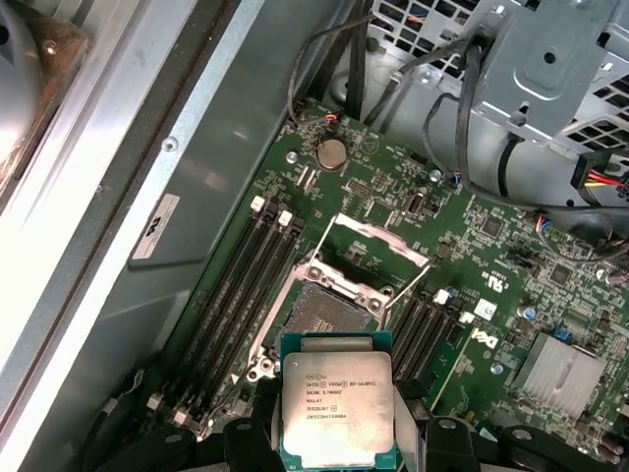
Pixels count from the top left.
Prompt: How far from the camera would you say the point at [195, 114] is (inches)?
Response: 4.9 inches.

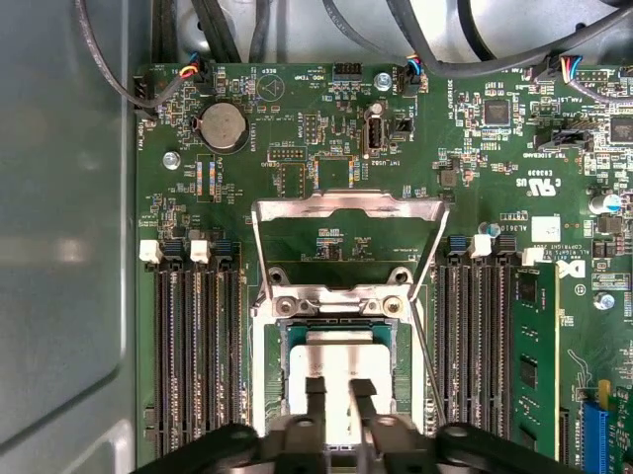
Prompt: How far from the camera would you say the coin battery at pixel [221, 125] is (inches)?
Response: 6.7 inches.

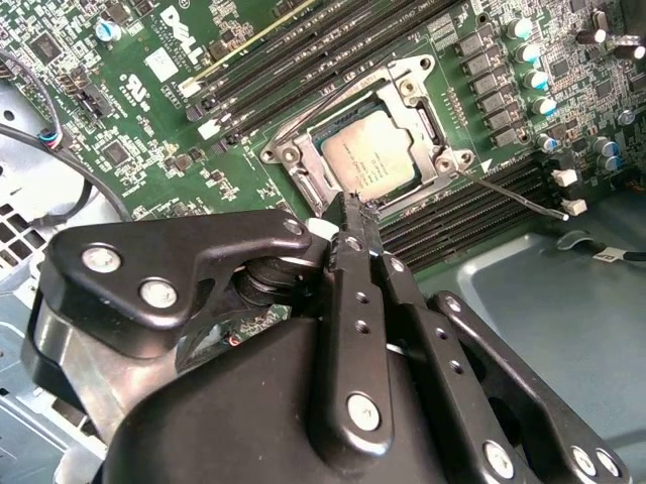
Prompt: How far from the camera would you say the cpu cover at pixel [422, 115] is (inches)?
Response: 8.1 inches.

